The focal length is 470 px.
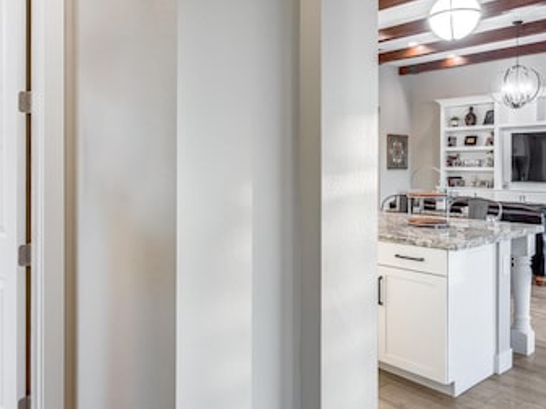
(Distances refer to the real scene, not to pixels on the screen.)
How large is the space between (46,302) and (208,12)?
1.33 m

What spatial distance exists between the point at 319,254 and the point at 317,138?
0.38 meters

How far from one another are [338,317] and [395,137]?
911 cm

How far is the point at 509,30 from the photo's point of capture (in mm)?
7459

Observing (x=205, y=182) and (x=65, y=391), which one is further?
(x=65, y=391)

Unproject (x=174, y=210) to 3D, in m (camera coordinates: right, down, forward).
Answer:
(-0.28, 0.01, 1.34)

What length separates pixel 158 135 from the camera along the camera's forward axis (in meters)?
1.38

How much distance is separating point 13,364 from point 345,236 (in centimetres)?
150

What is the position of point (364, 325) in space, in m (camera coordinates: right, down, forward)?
(0.33, 0.44, 1.80)

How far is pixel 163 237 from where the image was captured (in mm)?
1391

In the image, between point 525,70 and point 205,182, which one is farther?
point 525,70

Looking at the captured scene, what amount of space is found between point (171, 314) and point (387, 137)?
924 centimetres

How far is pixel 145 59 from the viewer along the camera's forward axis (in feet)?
4.71

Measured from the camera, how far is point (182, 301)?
1.37m

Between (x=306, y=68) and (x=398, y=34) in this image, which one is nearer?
(x=306, y=68)

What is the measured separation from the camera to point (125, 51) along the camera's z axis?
1.54m

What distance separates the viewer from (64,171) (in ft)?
6.32

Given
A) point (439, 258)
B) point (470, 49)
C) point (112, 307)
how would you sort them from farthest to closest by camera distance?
point (470, 49), point (439, 258), point (112, 307)

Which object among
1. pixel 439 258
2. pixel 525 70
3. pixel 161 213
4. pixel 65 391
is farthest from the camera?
pixel 525 70

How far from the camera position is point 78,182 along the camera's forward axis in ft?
6.30

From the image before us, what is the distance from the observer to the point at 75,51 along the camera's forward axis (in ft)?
6.22

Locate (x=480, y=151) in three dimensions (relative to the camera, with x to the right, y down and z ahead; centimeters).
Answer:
(419, -111, 981)

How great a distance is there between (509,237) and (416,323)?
2.73 feet
